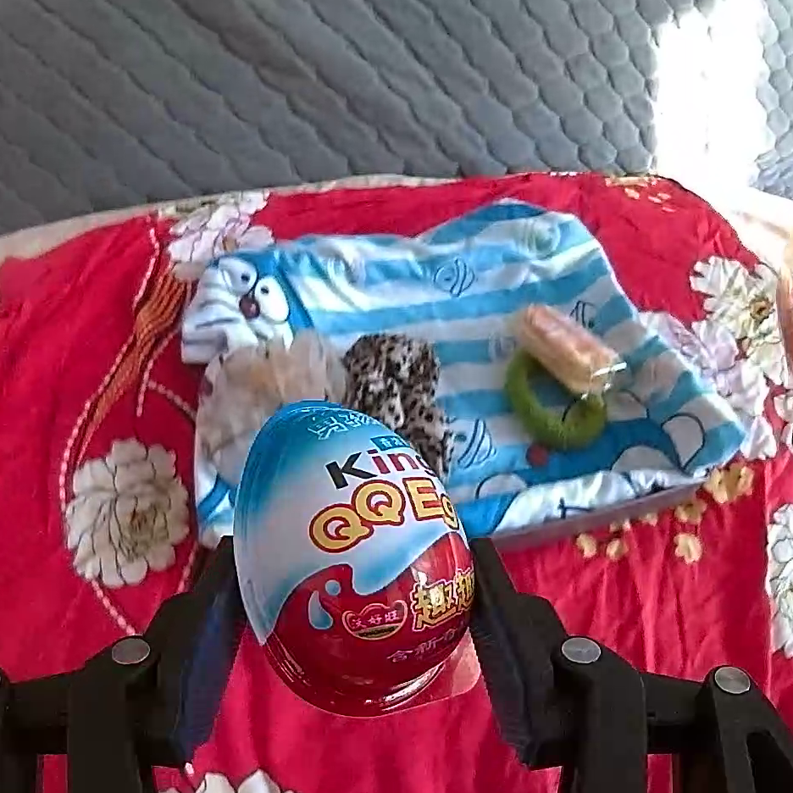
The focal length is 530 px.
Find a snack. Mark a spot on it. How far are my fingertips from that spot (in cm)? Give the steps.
Where the fingertips would meet: at (361, 551), depth ~ 13.1 cm
Snack: at (348, 538), depth ~ 9.1 cm
Ahead = object depth - fingertip depth = 9.1 - 13.1 = -4.0 cm
Right of the fingertips ~ -0.2 cm
Down from the fingertips ~ -1.3 cm
Straight-line distance = sqrt(ahead**2 + right**2 + down**2) = sqrt((-4.0)**2 + (-0.2)**2 + (-1.3)**2) = 4.2 cm
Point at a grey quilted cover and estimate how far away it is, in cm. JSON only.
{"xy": [47, 25], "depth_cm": 34.4}
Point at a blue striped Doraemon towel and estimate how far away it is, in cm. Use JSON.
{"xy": [451, 285], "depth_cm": 40.4}
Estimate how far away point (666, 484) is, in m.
0.281
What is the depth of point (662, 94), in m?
0.521
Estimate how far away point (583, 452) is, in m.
0.328
